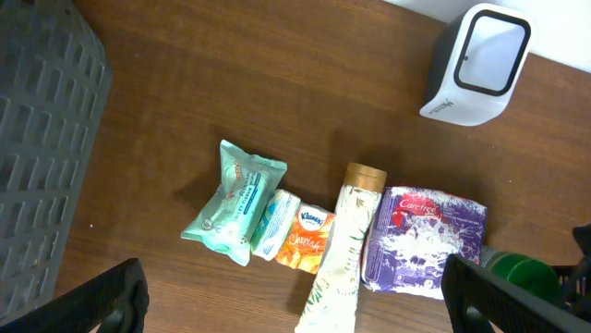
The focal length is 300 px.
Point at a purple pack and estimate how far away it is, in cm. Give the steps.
Position in the image: (429, 222)
Endpoints: (369, 234), (479, 253)
Size in the image = sqrt((479 - 369)**2 + (253 - 234)**2) = 112 px
Physical size ~ 13.0 cm
Depth = focal length * physical size / size in the image = 300 * 13.0 / 112 = 34.8 cm
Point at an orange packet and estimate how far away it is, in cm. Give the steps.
Position in the image: (300, 253)
Endpoints: (295, 267), (318, 207)
Size in the image = sqrt((318 - 295)**2 + (267 - 207)**2) = 64 px
Physical size ~ 7.4 cm
Depth = focal length * physical size / size in the image = 300 * 7.4 / 64 = 34.7 cm
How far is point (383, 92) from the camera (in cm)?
40.3
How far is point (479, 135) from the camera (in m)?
0.42
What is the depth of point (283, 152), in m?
0.38
